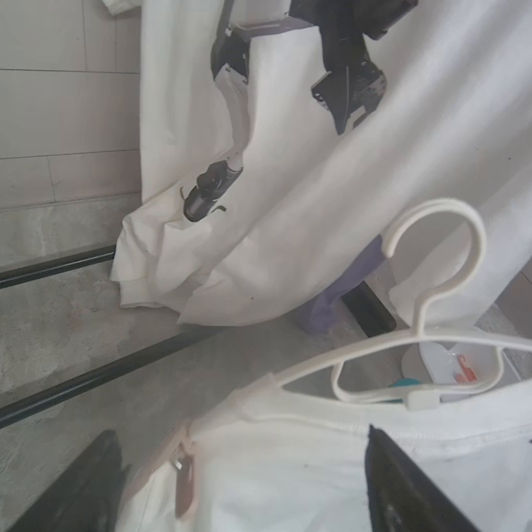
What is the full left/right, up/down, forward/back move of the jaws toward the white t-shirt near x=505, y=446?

15 centimeters right; 11 centimeters down; 7 centimeters forward.

